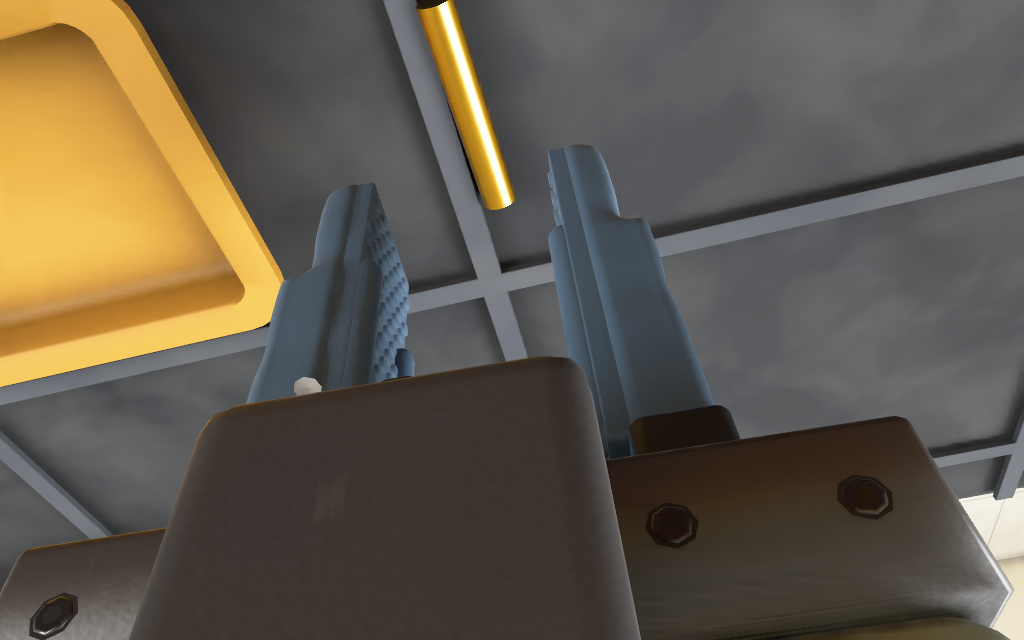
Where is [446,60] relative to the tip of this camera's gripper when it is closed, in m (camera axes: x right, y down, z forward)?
(-0.009, -0.045, 0.030)

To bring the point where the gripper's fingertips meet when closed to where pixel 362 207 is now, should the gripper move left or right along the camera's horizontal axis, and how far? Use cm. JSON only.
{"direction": "left", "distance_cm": 2.1}

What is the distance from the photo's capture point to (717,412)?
0.087m

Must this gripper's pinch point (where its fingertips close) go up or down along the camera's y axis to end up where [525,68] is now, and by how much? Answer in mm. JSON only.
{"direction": "up", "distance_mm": 48}

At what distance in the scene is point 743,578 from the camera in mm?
63

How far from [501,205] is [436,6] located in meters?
0.059

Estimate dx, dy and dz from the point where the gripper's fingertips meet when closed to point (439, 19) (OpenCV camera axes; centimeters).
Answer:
(-1.0, -5.3, 2.3)

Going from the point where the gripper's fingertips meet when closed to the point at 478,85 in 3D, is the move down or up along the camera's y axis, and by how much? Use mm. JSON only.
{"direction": "up", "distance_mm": 41}

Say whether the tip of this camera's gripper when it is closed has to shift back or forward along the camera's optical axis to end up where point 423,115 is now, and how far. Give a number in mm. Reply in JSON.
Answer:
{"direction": "forward", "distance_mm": 44}

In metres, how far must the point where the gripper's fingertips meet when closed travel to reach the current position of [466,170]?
0.061

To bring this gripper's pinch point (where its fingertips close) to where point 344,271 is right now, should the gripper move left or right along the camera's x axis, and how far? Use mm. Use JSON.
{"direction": "left", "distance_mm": 21}

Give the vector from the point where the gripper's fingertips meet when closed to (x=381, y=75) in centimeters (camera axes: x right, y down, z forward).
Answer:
(-2.7, -4.5, 4.1)

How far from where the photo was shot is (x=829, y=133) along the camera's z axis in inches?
8.58

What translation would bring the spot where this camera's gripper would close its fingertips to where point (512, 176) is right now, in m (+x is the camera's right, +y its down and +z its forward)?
(0.008, -0.022, 0.064)

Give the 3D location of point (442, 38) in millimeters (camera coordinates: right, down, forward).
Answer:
(-17, -71, 183)

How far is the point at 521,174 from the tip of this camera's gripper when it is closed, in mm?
69

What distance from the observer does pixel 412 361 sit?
0.467 feet

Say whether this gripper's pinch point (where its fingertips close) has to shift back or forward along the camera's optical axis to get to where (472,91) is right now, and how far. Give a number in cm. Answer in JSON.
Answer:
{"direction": "forward", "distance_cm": 3.7}
